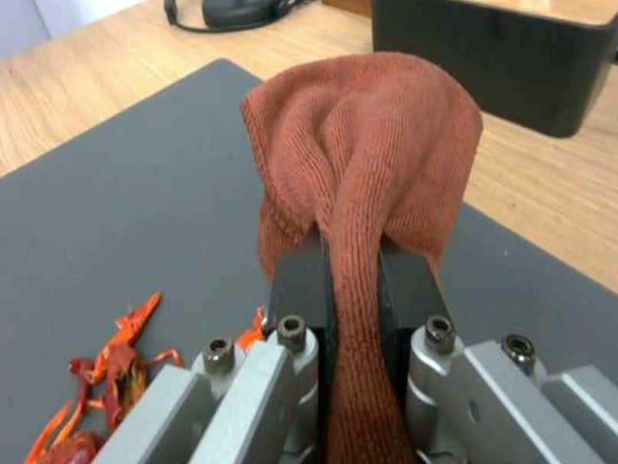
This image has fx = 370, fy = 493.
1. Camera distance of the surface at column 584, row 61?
30.8cm
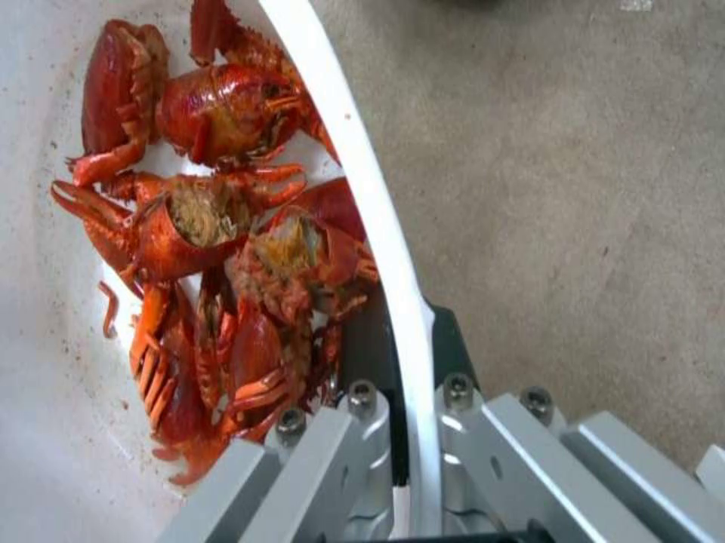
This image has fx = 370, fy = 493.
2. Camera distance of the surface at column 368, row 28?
78.0cm
